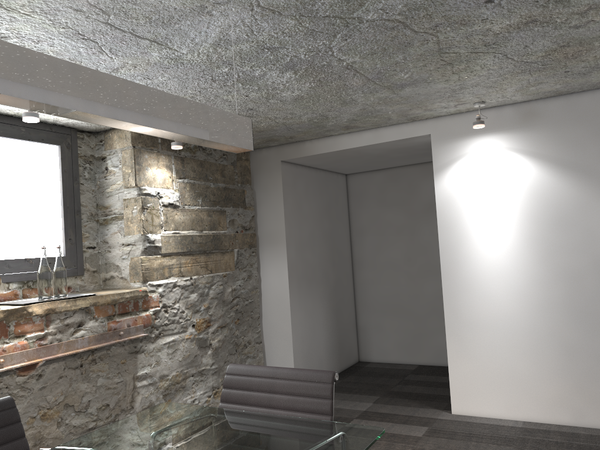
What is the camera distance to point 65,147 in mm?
3344

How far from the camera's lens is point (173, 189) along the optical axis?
366cm

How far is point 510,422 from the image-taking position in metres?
3.50

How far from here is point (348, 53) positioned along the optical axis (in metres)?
2.40

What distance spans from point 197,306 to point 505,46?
8.56 feet

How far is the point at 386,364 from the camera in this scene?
5337 millimetres

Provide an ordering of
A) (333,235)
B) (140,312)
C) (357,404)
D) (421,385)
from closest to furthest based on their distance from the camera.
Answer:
(140,312) < (357,404) < (421,385) < (333,235)

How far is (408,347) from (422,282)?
681 mm

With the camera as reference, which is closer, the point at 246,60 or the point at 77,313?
the point at 246,60

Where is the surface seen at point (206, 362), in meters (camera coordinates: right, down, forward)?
(-0.69, 1.01, 3.83)

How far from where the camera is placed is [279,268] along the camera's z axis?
444 centimetres

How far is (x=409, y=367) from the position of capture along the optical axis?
5.15 meters

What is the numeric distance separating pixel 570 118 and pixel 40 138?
11.0 ft

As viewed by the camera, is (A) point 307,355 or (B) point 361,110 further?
(A) point 307,355

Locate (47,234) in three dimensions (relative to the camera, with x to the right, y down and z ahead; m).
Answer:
(-1.56, 0.06, 3.22)

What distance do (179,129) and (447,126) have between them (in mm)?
2697

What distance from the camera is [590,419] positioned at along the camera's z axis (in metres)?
3.31

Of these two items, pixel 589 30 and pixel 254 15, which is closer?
pixel 254 15

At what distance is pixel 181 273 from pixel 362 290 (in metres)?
2.42

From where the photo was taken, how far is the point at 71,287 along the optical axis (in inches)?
131

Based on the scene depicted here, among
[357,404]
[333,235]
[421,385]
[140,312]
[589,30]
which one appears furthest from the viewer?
[333,235]

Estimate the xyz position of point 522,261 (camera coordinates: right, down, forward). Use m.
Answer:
(1.50, 0.25, 3.51)

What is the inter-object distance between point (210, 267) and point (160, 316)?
62cm
